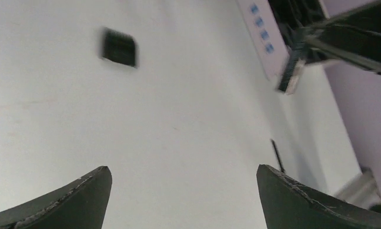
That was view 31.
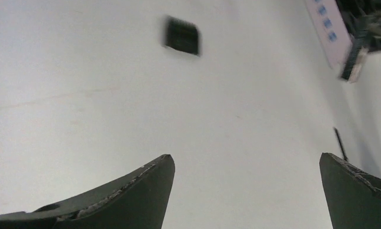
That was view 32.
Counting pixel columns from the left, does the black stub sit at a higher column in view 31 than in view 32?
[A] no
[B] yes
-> [A]
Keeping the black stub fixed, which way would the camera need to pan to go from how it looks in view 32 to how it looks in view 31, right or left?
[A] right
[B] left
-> [A]
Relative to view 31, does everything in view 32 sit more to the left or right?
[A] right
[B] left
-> [A]
